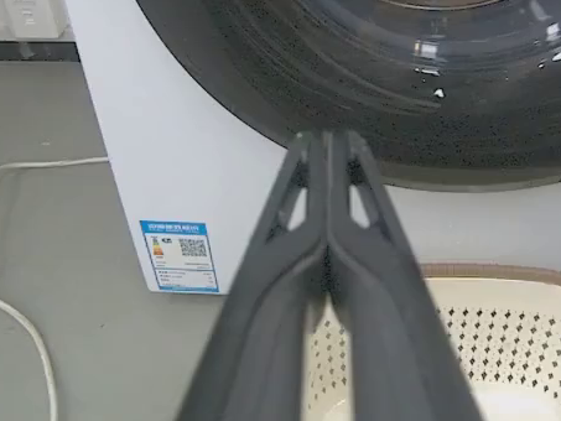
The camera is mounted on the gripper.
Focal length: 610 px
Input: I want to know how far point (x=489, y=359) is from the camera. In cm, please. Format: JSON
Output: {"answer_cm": 60.6}
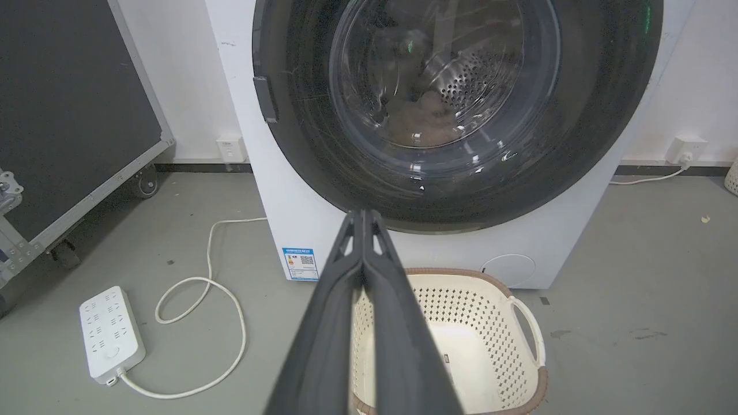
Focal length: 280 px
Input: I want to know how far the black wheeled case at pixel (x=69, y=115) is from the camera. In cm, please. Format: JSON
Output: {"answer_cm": 70.4}
